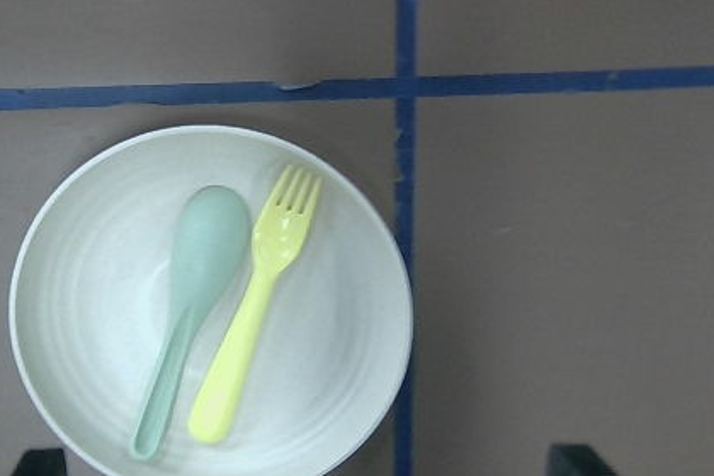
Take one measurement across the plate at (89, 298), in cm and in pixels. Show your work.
True span: about 20.3 cm
Opposite edges: (9, 315), (412, 315)
Apparent span = 412 - 9 = 403 px
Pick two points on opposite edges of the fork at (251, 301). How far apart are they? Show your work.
True span: about 15.8 cm
Opposite edges: (197, 439), (305, 168)
Apparent span = sqrt((305 - 197)^2 + (439 - 168)^2) = 292 px
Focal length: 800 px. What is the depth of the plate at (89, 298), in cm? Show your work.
Distance from the camera = focal length * true span / apparent span = 800 * 20.3 / 403 = 40.3 cm
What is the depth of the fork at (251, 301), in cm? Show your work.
Distance from the camera = focal length * true span / apparent span = 800 * 15.8 / 292 = 43.3 cm
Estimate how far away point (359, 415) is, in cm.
42.3
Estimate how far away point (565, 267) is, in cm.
41.3
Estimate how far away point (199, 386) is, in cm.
43.6
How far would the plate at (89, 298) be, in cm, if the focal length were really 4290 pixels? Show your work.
Distance from the camera = focal length * true span / apparent span = 4290 * 20.3 / 403 = 216.1 cm
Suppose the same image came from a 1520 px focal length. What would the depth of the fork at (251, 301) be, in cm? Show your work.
Distance from the camera = focal length * true span / apparent span = 1520 * 15.8 / 292 = 82.2 cm
